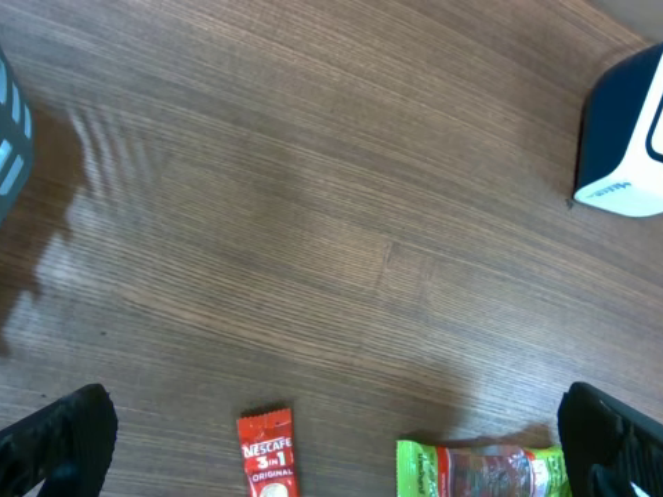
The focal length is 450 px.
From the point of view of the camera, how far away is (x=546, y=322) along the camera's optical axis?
14.22 inches

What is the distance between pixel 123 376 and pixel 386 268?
0.18 m

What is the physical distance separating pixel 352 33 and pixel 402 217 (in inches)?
5.71

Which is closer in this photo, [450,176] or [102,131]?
[102,131]

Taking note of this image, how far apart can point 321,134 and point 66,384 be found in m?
0.23

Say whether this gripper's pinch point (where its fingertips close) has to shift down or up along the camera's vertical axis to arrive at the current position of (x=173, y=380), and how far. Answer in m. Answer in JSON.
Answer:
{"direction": "down", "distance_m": 0.048}

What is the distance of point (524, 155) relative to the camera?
37.3 centimetres

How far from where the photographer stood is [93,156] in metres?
0.28

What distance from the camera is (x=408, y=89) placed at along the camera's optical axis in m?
0.35

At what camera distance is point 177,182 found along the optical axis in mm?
292

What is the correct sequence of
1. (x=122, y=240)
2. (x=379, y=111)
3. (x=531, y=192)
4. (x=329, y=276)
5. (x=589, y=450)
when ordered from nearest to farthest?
(x=589, y=450) < (x=122, y=240) < (x=329, y=276) < (x=379, y=111) < (x=531, y=192)

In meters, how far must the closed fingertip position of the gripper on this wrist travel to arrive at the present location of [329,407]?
0.22

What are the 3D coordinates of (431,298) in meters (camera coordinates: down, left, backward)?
(0.038, -0.075, -0.334)

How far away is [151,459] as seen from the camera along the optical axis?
0.887 ft

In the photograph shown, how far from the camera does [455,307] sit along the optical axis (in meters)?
0.34

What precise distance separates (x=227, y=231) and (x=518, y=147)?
249mm

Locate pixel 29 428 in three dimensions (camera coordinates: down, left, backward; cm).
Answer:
(2.9, 4.9, -7.3)

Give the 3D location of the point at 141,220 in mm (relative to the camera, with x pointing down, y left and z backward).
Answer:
(-18, 119, -284)

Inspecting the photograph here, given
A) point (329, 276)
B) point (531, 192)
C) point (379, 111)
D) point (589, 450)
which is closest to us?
point (589, 450)

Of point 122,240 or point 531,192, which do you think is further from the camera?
point 531,192

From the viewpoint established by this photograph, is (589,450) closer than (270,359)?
Yes

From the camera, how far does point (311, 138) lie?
0.32 metres

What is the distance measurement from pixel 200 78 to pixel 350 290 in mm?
177

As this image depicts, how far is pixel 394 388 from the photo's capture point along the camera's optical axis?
0.32m

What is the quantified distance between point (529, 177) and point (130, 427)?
1.141 ft

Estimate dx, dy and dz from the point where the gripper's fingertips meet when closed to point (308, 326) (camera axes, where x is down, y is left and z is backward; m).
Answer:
(0.019, 0.016, -0.211)

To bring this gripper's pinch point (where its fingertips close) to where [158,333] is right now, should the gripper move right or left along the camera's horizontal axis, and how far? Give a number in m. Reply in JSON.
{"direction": "left", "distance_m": 0.108}
